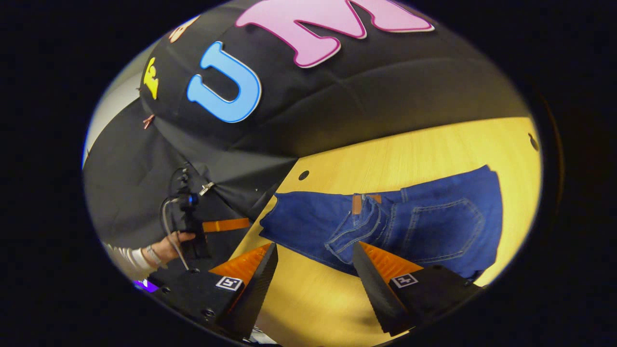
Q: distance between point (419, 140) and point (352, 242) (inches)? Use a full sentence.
Going straight from point (419, 140) to point (352, 242) covers 13.1 inches.
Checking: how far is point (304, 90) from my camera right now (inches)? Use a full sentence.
The depth of point (304, 90) is 13.3 inches.
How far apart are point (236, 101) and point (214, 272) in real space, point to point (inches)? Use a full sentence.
As the crow flies, point (236, 101) to point (214, 272) is 20.8 inches.
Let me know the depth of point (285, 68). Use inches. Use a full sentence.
The distance between the lens and point (285, 68) is 11.2 inches.
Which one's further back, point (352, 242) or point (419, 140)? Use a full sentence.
Out of point (352, 242) and point (419, 140), the one further from the camera is point (419, 140).
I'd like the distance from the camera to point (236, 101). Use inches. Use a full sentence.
The z-distance from the camera to point (236, 101) is 16.4 inches.
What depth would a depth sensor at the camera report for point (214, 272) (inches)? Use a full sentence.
In camera coordinates, point (214, 272) has a depth of 3.0 inches.
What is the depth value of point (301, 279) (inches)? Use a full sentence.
As far as I can tell, point (301, 279) is 10.9 inches from the camera.
